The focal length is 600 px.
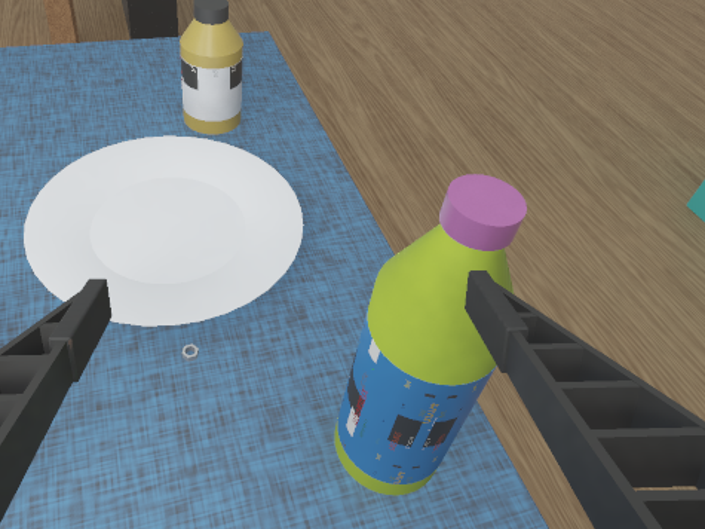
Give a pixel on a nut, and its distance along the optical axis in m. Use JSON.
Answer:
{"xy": [190, 348], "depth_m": 0.394}

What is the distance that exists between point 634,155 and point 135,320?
2.228 m

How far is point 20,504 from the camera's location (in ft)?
1.031

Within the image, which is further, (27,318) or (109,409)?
(27,318)

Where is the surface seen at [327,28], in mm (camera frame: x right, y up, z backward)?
(-112, 1044, -2613)

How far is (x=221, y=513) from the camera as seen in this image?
331 millimetres

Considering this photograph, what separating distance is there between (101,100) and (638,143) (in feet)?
7.174

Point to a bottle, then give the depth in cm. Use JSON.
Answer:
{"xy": [425, 342], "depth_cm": 25.5}

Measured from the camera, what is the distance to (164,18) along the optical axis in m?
2.224

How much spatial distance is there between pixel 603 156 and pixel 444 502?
6.886 feet

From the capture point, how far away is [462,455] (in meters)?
0.380

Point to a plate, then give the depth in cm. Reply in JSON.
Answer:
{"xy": [165, 229], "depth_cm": 46.1}

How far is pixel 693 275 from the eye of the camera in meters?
1.849

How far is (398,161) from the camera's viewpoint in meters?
2.020

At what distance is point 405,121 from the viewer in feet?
7.196

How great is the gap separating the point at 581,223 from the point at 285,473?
1766mm

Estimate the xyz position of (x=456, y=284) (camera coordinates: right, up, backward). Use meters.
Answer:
(0.041, -0.008, -0.244)

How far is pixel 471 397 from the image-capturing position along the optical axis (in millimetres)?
288
